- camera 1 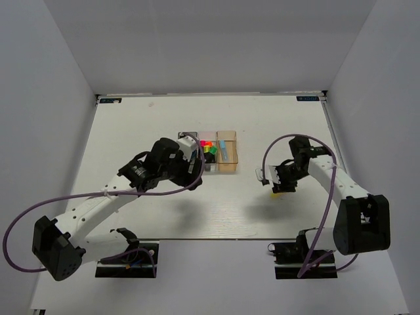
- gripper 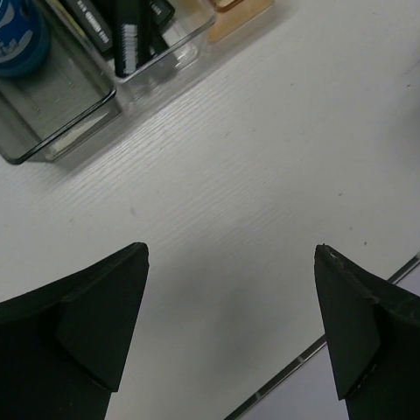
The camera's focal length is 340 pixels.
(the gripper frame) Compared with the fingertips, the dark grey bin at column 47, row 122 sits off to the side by 14.7 cm to the left.
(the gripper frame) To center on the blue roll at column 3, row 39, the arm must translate left.
